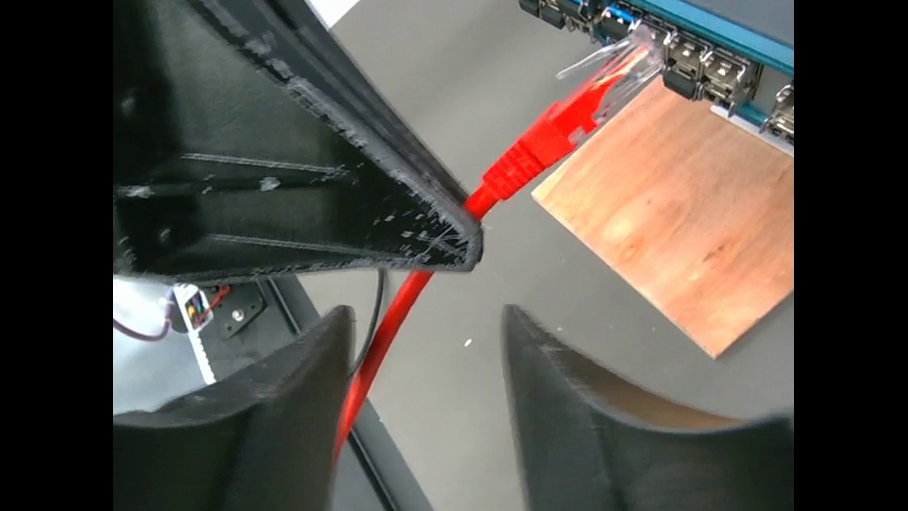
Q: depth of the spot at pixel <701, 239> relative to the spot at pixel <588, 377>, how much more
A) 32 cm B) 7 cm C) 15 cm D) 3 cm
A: A) 32 cm
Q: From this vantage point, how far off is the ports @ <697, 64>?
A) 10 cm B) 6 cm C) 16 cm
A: C) 16 cm
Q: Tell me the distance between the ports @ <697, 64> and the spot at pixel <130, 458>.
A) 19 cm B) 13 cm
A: A) 19 cm
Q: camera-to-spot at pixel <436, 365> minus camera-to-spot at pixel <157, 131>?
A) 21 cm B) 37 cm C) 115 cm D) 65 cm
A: B) 37 cm
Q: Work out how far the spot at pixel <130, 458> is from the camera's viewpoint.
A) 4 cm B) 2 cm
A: A) 4 cm
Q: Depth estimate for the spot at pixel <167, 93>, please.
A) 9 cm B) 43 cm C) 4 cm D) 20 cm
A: A) 9 cm
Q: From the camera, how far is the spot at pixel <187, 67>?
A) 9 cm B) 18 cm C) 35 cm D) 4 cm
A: A) 9 cm
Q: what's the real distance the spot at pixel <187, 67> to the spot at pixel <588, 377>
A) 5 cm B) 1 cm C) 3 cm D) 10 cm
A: D) 10 cm
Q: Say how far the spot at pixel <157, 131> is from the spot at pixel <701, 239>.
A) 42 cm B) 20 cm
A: A) 42 cm
